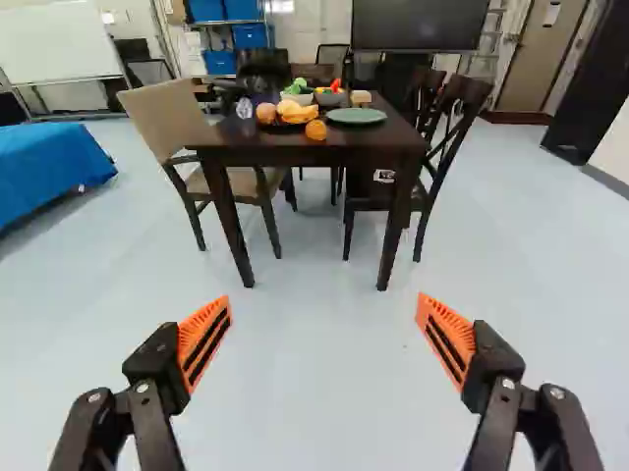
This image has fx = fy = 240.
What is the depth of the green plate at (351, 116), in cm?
100.0
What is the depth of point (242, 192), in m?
1.120
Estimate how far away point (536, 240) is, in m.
1.500
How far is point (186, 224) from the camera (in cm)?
164.2
